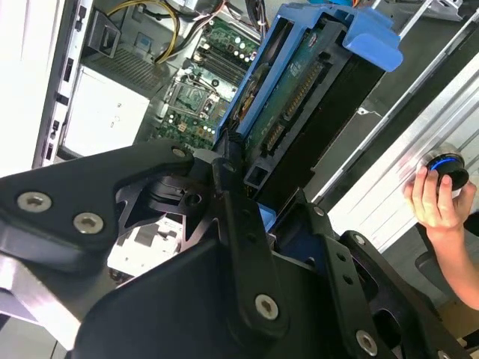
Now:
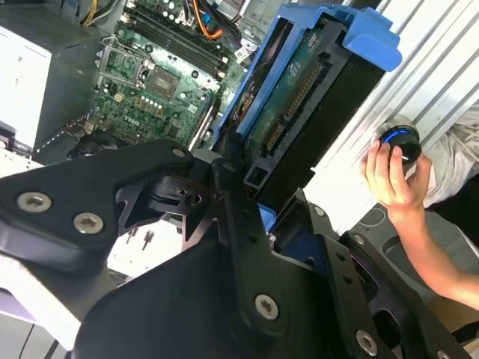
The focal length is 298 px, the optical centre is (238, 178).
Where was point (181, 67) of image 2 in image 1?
hidden
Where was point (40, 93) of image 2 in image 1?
[132, 134]
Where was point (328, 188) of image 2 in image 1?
[371, 208]
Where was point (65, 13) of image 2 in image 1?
[137, 51]
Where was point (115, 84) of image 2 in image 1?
[179, 114]
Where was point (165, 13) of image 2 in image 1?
[235, 53]
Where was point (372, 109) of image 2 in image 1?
[420, 137]
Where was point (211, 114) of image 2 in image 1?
hidden
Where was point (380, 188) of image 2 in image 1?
[426, 212]
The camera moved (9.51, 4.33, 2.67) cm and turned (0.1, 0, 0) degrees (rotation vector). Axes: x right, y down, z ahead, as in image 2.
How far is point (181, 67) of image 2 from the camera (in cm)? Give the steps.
Match in image 1: hidden, so can't triangulate
Estimated depth ≈ 44.2 cm
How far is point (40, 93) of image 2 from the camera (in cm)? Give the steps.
Match in image 1: (132, 134)
Lens distortion: small
Corrected for the turn = (132, 134) rotated by (-0.1, 0, 0) degrees = (132, 135)
Disparity in x = 132 - 40 = 92 px
Pixels from centre = 132 - 238 = -106 px
Depth = (focal length * move right - pixels from centre * move ahead) / disparity = (298 * 9.51 - (-106) * 2.67) / 92 = (2833.98 - (-283.02)) / 92 = 3117 / 92 = 33.9 cm
